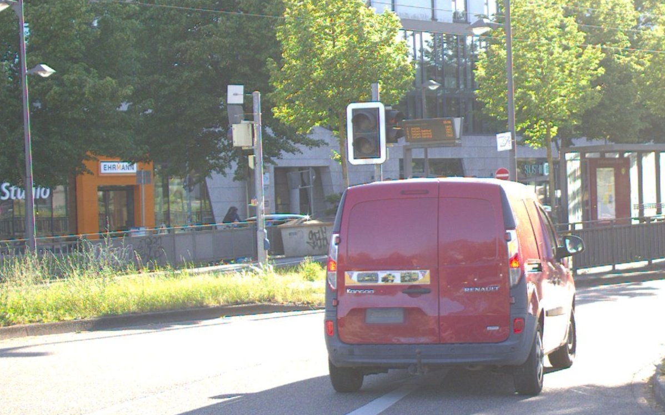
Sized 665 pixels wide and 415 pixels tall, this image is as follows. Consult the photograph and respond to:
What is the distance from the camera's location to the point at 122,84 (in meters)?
54.3

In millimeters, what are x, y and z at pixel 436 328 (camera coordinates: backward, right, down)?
(-14710, 810, 932)

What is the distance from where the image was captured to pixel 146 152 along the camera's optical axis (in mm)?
65228

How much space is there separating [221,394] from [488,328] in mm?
2549

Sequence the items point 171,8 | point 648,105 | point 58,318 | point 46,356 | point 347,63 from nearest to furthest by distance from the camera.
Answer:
point 46,356, point 58,318, point 347,63, point 171,8, point 648,105

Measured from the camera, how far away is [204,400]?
1537 cm

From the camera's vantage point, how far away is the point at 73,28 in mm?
54700

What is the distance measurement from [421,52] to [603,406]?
34.3 meters

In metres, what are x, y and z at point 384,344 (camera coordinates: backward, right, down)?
(-14.81, 0.40, 1.06)

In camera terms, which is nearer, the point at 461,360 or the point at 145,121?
the point at 461,360

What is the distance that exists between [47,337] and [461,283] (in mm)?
8299

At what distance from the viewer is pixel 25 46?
55156 millimetres

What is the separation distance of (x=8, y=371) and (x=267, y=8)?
145ft

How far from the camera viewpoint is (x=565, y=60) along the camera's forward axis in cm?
5527

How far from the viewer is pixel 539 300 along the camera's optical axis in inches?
582

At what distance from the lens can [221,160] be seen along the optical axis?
67388 mm

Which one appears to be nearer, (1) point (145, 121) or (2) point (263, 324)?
(2) point (263, 324)

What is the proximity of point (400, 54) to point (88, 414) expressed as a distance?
114ft

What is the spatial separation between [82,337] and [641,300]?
32.9 ft

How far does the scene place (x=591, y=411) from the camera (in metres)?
14.3

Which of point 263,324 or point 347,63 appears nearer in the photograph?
point 263,324

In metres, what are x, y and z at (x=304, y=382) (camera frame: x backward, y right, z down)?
(-16.85, -0.25, 1.54)

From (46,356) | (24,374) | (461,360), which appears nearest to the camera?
(461,360)
